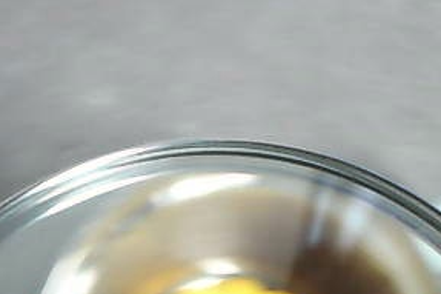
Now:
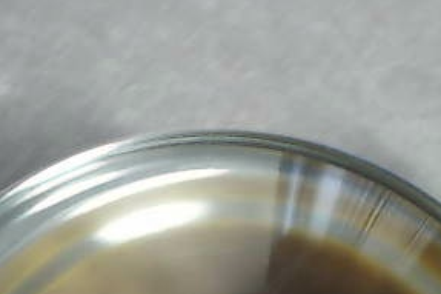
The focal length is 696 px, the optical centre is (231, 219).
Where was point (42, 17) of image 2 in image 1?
[134, 50]
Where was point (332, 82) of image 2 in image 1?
[346, 113]
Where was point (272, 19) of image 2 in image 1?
[305, 63]
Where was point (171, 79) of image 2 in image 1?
[224, 101]
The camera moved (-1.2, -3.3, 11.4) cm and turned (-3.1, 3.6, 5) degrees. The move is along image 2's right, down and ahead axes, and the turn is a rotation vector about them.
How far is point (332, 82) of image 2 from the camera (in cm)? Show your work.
Match in image 1: (346, 113)
Lens distortion: small
With the camera's turn undone = (346, 113) rotated by (3.1, -3.6, -5) degrees = (291, 67)
Parallax in x = 291 − 332 = -41 px
Pixels from centre = 291 − 231 = 60 px
Depth = (focal length × move right − pixels from centre × move ahead) / parallax = (696 × (-1.2) − 60 × 11.4) / (-41) = (-835.2 − 684) / (-41) = -1519.2 / (-41) = 37.1 cm
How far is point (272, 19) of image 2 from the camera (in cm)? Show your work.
Match in image 1: (305, 63)
Lens distortion: small
With the camera's turn undone = (305, 63) rotated by (3.1, -3.6, -5) degrees = (246, 20)
Parallax in x = 246 − 272 = -26 px
Pixels from centre = 246 − 231 = 15 px
Depth = (focal length × move right − pixels from centre × move ahead) / parallax = (696 × (-1.2) − 15 × 11.4) / (-26) = (-835.2 − 171) / (-26) = -1006.2 / (-26) = 38.7 cm
